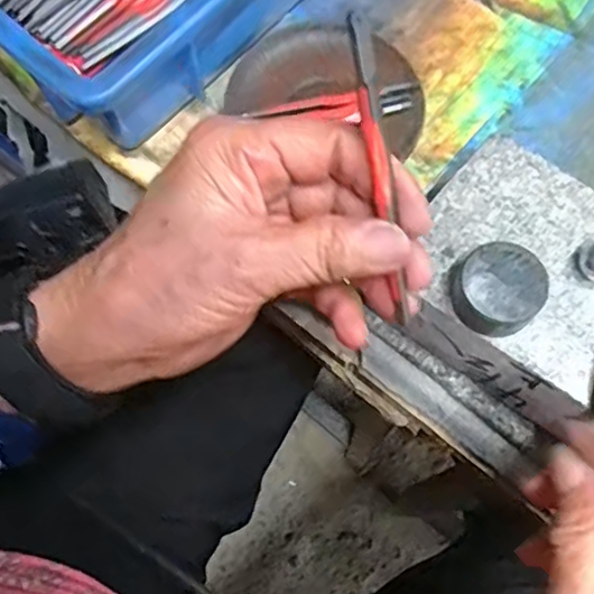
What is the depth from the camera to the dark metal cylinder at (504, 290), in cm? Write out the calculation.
Edges: (447, 290), (548, 290)
Physical size across the view ≈ 4.5 cm
Size in the image = 548 − 447 = 101 px
Focal length ≈ 650 px
Depth = focal length × physical size / size in the image = 650 × 4.5 / 101 = 29.0 cm
